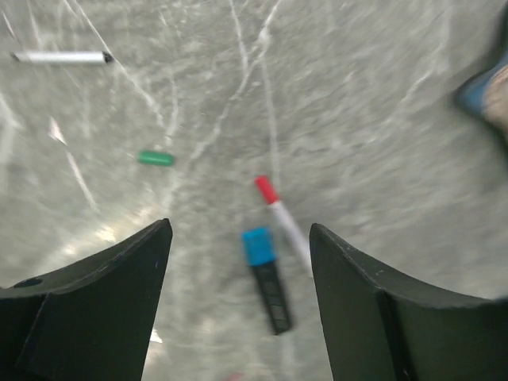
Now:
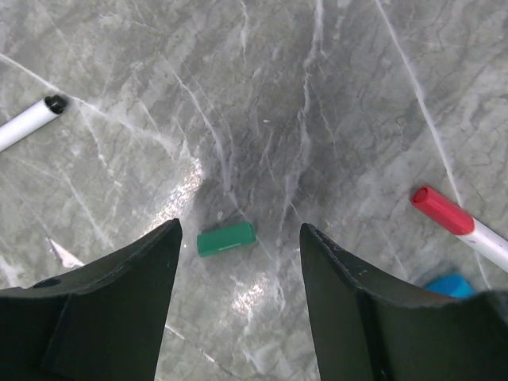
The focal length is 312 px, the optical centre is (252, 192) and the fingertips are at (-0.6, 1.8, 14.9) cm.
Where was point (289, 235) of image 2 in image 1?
[189, 173]
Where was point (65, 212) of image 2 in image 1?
[72, 107]
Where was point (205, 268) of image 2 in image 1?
[133, 171]
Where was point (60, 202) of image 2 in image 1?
[72, 101]
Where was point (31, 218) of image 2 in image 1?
[49, 102]
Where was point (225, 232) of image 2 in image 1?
[156, 154]
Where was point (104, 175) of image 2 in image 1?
[108, 100]
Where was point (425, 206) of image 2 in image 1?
[261, 186]
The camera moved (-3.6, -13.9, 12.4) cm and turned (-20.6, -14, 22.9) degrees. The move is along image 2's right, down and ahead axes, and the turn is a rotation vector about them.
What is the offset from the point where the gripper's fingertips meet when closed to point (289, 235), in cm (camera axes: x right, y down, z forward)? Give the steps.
Same point in image 1: (189, 173)
Lens distortion: small
With the camera's turn undone = (189, 173) rotated by (20.6, 14, -22.9) degrees = (237, 70)
Parallax in y = 70 - 235 = -165 px
Pixels from centre = 70 - 192 = -122 px
Depth = (focal length * move down - pixels from centre * move ahead) / parallax = (312 * (-13.9) - (-122) * 12.4) / (-165) = (-4336.8 - (-1512.8)) / (-165) = -2824 / (-165) = 17.1 cm
Right of the camera = (x - centre x) * depth / focal length = (289 - 252) * 17.1 / 312 = 2.0 cm
Down from the camera = (y - centre y) * depth / focal length = (235 - 192) * 17.1 / 312 = 2.4 cm
Offset = (right, down, depth) - fingertips = (2.0, 2.4, 17.1) - (-0.6, 1.8, 14.9) = (2.6, 0.6, 2.2) cm
Between the fingers? no
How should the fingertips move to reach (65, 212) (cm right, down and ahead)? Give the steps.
Same point in image 1: (72, 107)
Lens distortion: small
With the camera's turn undone = (72, 107) rotated by (20.6, 14, -22.9) degrees = (106, 59)
Parallax in y = 59 - 212 = -153 px
Pixels from centre = 59 - 192 = -133 px
Depth = (focal length * move down - pixels from centre * move ahead) / parallax = (312 * (-13.9) - (-133) * 12.4) / (-153) = (-4336.8 - (-1649.2)) / (-153) = -2687.6 / (-153) = 17.6 cm
Right of the camera ~ -10.7 cm
Down from the camera ~ 1.1 cm
Offset = (right, down, depth) - fingertips = (-10.7, 1.1, 17.6) - (-0.6, 1.8, 14.9) = (-10.1, -0.7, 2.7) cm
Between the fingers? no
